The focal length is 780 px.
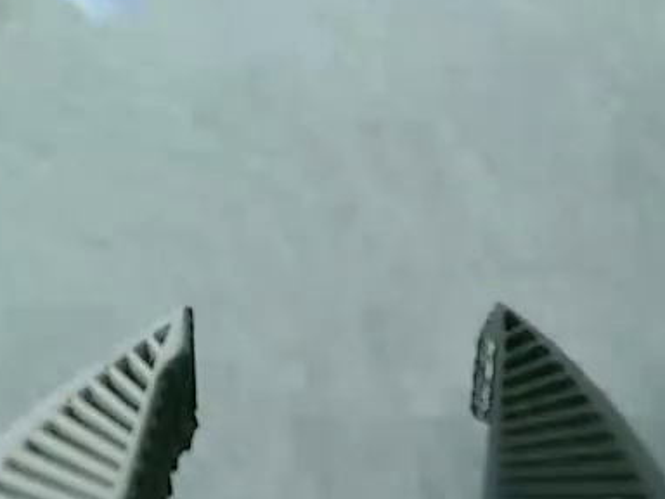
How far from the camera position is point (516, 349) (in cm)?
11.7

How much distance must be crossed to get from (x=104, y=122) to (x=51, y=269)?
78 mm

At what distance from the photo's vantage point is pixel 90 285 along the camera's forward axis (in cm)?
28.4

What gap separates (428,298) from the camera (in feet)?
0.84

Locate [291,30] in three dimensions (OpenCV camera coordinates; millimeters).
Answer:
(-18, -99, 347)

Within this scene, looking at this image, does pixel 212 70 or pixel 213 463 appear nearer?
pixel 213 463

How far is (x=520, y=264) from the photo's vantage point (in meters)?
0.26

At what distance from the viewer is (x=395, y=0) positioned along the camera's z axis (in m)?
0.34

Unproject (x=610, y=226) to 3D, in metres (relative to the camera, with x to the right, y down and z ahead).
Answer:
(0.089, -0.008, 0.260)

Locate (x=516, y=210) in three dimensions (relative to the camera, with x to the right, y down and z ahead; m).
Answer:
(0.062, -0.013, 0.270)

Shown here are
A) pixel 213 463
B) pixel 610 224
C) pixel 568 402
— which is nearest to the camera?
pixel 568 402

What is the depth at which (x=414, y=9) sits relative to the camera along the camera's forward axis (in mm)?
340

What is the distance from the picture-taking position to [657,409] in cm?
22.4

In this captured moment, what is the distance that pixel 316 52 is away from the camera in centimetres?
33.6

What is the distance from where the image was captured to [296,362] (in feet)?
0.82

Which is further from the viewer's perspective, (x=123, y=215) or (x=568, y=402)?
(x=123, y=215)

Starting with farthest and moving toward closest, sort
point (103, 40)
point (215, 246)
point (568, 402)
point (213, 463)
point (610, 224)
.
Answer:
point (103, 40), point (215, 246), point (610, 224), point (213, 463), point (568, 402)

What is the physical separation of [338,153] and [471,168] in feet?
0.17

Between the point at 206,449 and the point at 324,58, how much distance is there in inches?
6.84

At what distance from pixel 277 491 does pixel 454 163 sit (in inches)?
5.11

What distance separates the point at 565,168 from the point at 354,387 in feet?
0.35

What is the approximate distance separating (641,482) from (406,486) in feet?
0.46

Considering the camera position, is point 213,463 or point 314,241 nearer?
point 213,463
